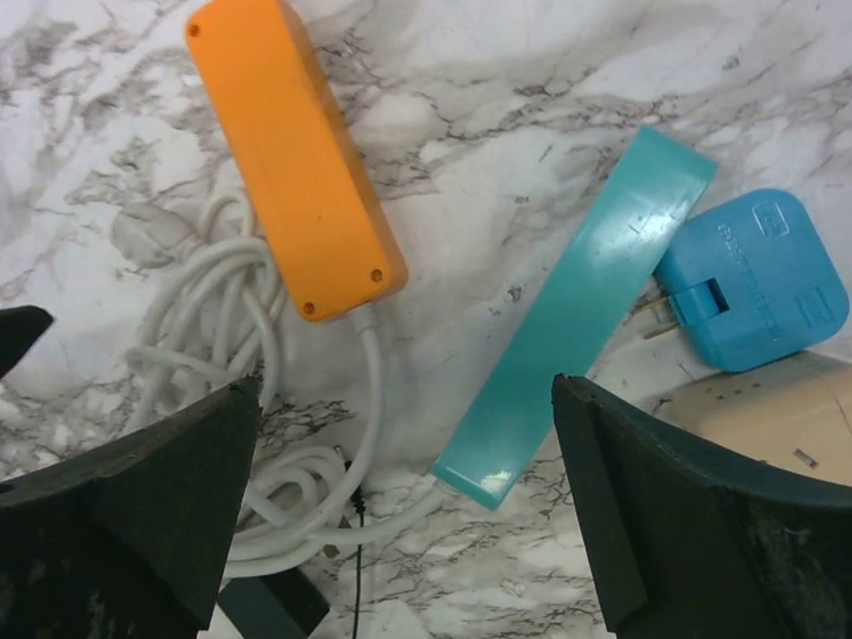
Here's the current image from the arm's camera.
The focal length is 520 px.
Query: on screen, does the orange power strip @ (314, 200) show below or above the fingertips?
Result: above
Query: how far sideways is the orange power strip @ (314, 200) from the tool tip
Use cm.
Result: left by 4.6 cm
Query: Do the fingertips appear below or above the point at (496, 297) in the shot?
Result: below
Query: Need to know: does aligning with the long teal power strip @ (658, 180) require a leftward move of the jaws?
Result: no
